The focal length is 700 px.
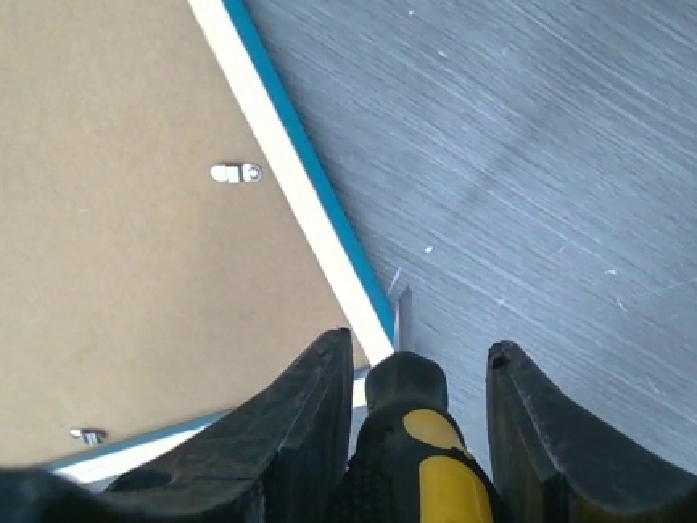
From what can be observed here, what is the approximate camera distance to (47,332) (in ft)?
1.311

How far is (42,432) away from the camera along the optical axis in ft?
1.415

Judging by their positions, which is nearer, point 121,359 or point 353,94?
point 353,94

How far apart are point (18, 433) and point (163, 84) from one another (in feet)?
0.785

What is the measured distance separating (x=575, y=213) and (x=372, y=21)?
4.85 inches

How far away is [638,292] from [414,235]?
0.360 ft

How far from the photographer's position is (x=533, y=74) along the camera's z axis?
11.38 inches

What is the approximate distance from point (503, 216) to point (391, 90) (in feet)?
0.250

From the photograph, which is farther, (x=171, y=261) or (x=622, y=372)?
(x=171, y=261)

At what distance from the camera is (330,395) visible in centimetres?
11.0

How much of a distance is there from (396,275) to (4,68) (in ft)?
0.681

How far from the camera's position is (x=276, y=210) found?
1.107 feet

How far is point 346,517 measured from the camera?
4.13 inches

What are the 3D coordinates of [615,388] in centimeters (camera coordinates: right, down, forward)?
(13.6, 6.4, 33.9)

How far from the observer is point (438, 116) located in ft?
1.006

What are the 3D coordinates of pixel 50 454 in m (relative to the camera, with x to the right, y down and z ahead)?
(-0.175, 0.115, 0.437)

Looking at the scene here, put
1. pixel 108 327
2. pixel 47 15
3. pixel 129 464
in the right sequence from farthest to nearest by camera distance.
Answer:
pixel 129 464 > pixel 108 327 > pixel 47 15

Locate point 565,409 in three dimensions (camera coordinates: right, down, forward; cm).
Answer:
(3.1, 2.1, 9.6)

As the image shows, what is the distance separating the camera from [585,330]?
0.330 meters

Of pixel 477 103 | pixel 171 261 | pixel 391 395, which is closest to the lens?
pixel 391 395

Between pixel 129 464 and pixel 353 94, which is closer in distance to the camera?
pixel 353 94

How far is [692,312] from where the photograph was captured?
0.313 m

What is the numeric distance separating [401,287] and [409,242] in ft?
0.081
